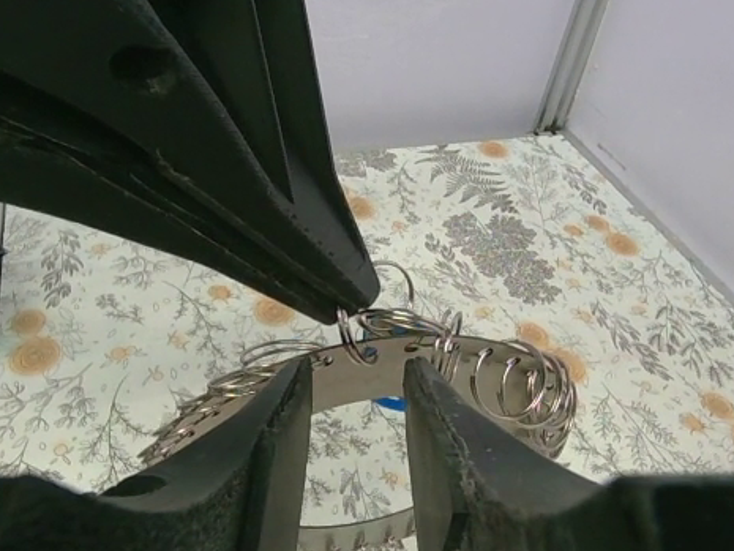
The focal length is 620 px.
**Question:** In terms of distance to the camera, which is greater: pixel 164,490 or pixel 11,239?
**Answer:** Pixel 11,239

**Question:** Depth ordering question: pixel 149,56 in front of pixel 599,152 relative to the camera? Yes or no?
**Answer:** Yes

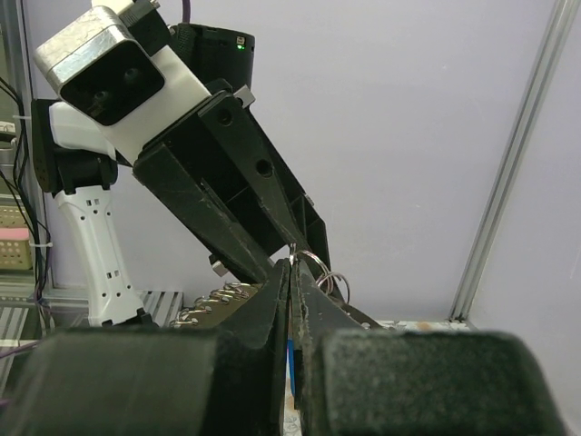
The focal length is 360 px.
**Question:** In terms of distance to the camera, which is greater: pixel 14,150 or pixel 502,230?
**Answer:** Pixel 502,230

**Question:** Depth ordering question: pixel 280,277 in front of pixel 70,313 relative to the camera? Yes or no?
**Answer:** Yes

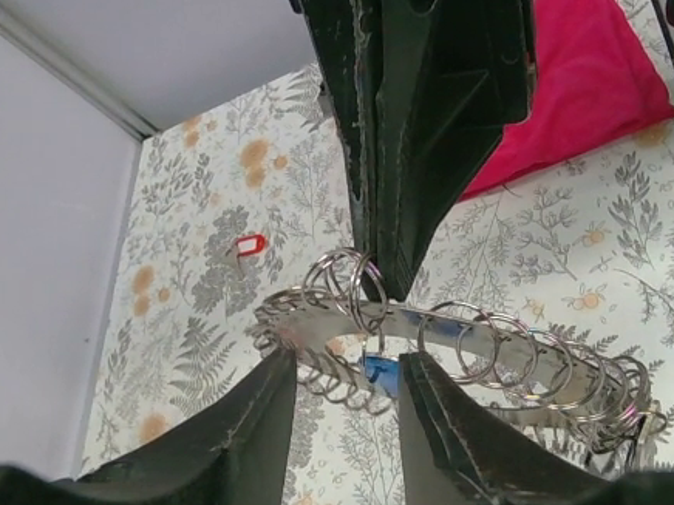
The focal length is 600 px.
**Question:** In terms of distance to the camera, which is greater: pixel 158,258 or pixel 354,16?
**Answer:** Pixel 158,258

**Question:** Depth ordering question: pixel 129,484 in front of pixel 163,150 relative to the camera? Yes or no?
**Answer:** Yes

